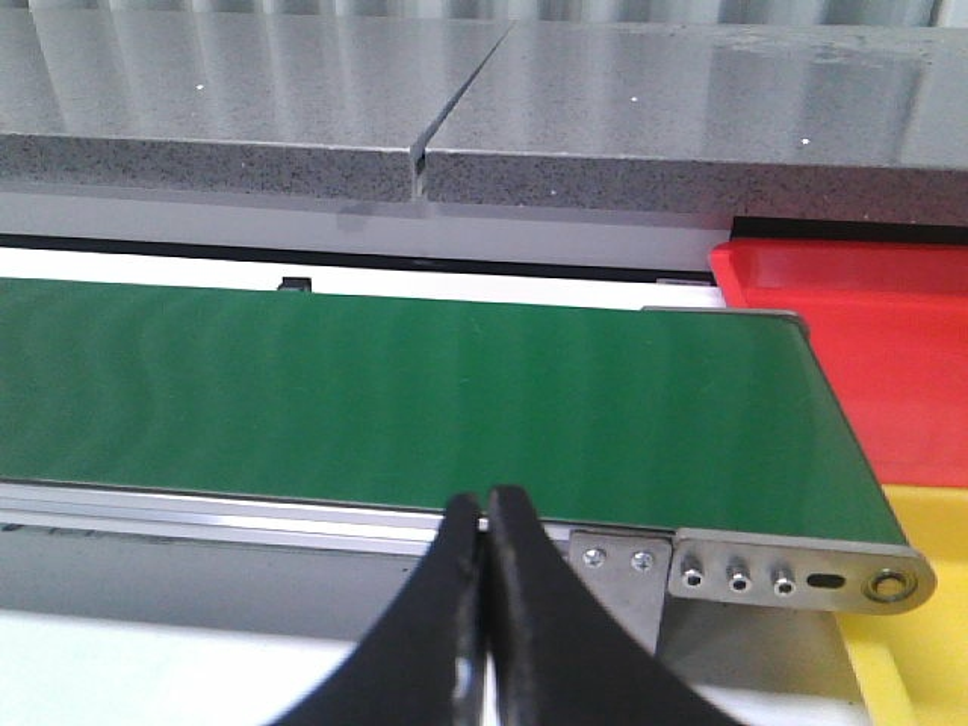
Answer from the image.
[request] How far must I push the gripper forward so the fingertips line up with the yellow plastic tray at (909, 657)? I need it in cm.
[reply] The gripper's remaining advance to be level with the yellow plastic tray at (909, 657) is 13.0 centimeters.
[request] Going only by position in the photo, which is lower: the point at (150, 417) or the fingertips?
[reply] In the photo, the fingertips appear lower than the point at (150, 417).
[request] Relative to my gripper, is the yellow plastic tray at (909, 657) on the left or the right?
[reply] Horizontally, the yellow plastic tray at (909, 657) is offset from the gripper to the right.
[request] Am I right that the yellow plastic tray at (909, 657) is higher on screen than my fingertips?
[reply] No.
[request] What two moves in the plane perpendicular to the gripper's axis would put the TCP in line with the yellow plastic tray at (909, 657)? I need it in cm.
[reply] The sideways and vertical offset from the gripper's axis to the yellow plastic tray at (909, 657) is 16.1 centimeters right and 14.1 centimeters down.
